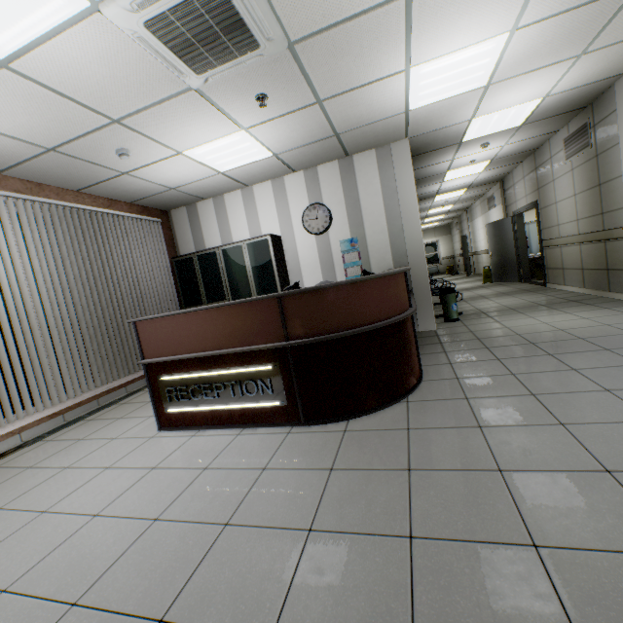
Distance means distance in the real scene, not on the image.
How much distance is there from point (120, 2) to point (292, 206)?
4036mm

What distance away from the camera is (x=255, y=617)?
1226 millimetres

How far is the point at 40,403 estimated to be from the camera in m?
3.89

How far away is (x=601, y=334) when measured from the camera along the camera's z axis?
3705 mm

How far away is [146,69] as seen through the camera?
2678 millimetres

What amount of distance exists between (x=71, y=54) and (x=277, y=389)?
3.11 meters

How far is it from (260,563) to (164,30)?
343 centimetres

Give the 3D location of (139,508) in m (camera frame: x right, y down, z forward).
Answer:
(-1.13, 1.29, 2.04)

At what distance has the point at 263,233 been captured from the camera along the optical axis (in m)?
6.21

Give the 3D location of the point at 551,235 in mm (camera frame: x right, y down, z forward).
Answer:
(5615, -1788, 7289)

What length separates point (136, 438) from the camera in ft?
10.5

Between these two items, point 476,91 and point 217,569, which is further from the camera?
point 476,91

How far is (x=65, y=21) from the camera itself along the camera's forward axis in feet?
7.02

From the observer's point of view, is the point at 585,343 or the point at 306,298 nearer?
the point at 306,298

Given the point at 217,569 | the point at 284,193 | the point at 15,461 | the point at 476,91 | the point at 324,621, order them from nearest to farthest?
1. the point at 324,621
2. the point at 217,569
3. the point at 15,461
4. the point at 476,91
5. the point at 284,193

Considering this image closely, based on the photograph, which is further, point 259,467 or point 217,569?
point 259,467

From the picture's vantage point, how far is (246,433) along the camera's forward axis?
9.32ft

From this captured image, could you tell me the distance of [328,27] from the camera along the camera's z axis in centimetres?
261

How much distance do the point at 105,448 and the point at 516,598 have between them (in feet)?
11.3

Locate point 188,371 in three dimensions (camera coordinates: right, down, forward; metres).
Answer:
(-1.20, 0.58, 3.04)

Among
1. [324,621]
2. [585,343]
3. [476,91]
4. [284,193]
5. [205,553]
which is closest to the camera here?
[324,621]

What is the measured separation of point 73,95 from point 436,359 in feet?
15.2

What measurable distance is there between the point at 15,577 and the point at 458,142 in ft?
24.9
